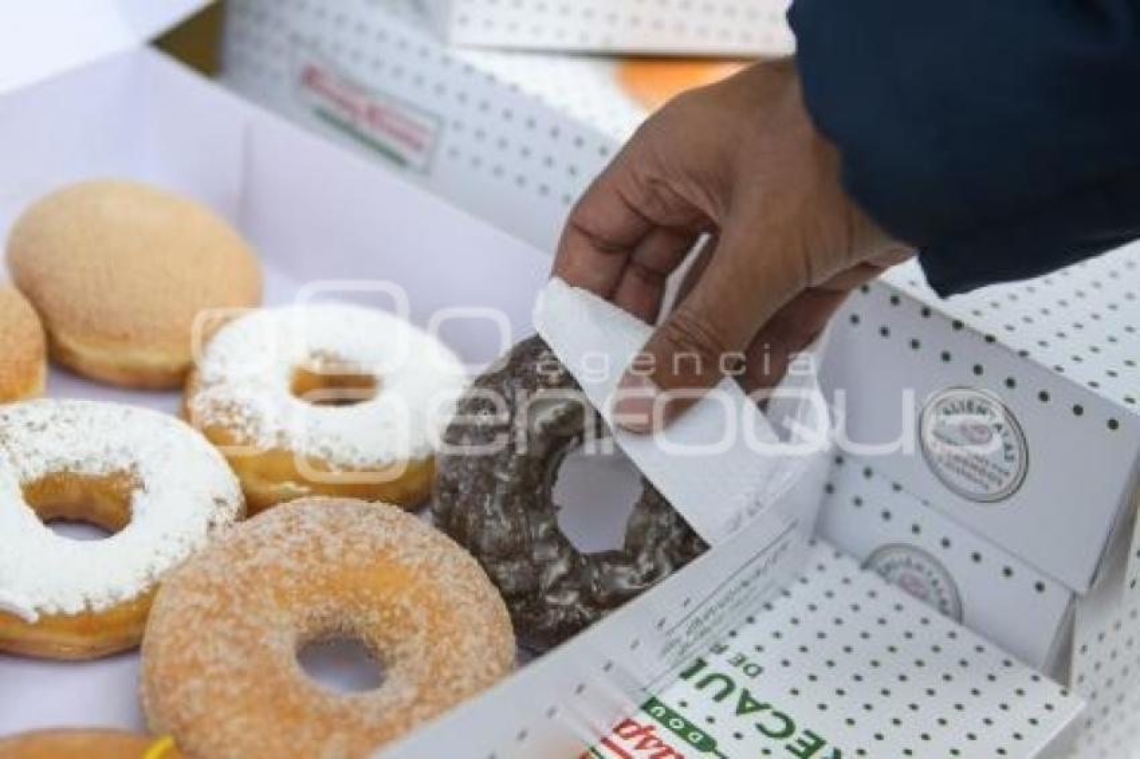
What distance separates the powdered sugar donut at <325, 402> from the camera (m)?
0.80 m

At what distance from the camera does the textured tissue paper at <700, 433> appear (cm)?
69 cm

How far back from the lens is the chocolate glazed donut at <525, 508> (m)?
0.70 m

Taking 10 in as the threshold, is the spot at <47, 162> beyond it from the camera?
yes

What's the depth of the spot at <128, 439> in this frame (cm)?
72 cm

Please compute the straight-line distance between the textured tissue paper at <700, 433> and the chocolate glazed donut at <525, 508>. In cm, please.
6 cm

